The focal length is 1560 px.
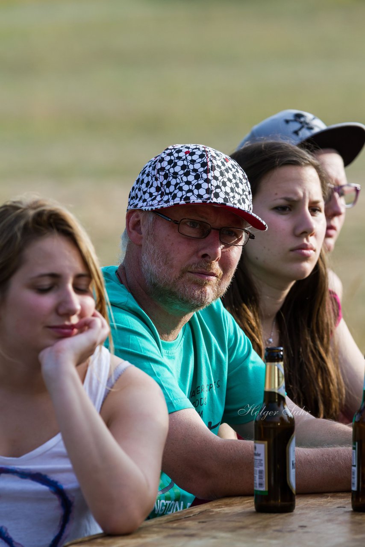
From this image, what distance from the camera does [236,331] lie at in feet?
21.9

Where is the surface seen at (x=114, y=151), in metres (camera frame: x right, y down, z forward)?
(-2.81, -5.05, 64.56)

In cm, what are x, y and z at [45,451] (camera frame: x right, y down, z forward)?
(-37, 48, 416)

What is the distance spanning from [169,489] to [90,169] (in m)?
51.9

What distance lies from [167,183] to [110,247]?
28980 millimetres

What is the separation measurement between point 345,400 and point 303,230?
50.0 inches

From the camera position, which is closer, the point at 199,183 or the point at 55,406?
the point at 55,406

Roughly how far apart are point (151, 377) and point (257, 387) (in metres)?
1.41

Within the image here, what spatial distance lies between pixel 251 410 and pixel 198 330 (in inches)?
17.9

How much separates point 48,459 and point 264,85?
75642 millimetres

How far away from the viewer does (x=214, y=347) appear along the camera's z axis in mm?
6332

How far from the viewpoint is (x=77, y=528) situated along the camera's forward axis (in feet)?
13.8

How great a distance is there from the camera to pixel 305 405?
7785 millimetres

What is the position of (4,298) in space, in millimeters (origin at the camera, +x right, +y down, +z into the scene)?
(-472, 66, 4121)

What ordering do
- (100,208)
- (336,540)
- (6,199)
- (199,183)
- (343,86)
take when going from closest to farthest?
(336,540) → (6,199) → (199,183) → (100,208) → (343,86)

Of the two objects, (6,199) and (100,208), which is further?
(100,208)

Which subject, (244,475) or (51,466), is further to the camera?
(244,475)

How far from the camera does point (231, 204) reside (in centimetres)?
554

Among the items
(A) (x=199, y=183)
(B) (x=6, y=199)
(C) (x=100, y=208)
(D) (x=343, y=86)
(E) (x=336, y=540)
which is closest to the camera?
(E) (x=336, y=540)

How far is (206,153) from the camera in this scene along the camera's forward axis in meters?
5.71

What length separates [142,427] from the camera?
4152mm

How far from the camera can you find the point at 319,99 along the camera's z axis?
70.6 m

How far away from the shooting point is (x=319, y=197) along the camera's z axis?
752 cm
